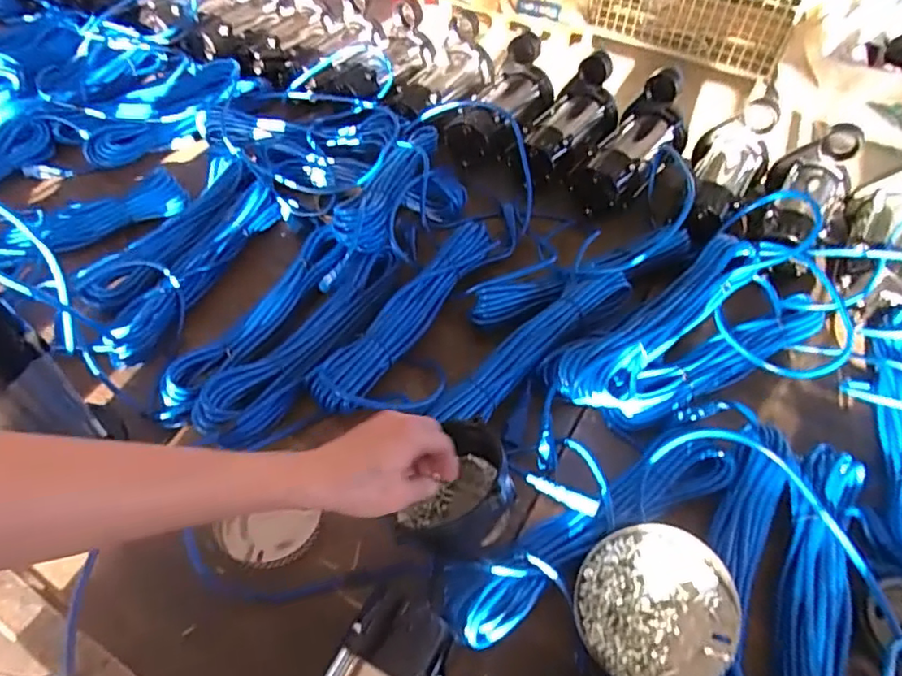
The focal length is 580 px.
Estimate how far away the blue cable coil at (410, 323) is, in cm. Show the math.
Edges: (328, 410), (498, 242)
True span ~ 30.8 cm
Apparent span = sqrt((498 - 328)**2 + (410 - 242)**2) = 239 px
Distance = focal length * true span / apparent span = 580 * 30.8 / 239 = 74.7 cm
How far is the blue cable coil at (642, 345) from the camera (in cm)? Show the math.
Edges: (557, 391), (788, 255)
True span ~ 33.7 cm
Apparent span = sqrt((788 - 557)**2 + (391 - 255)**2) = 268 px
Distance = focal length * true span / apparent span = 580 * 33.7 / 268 = 72.9 cm
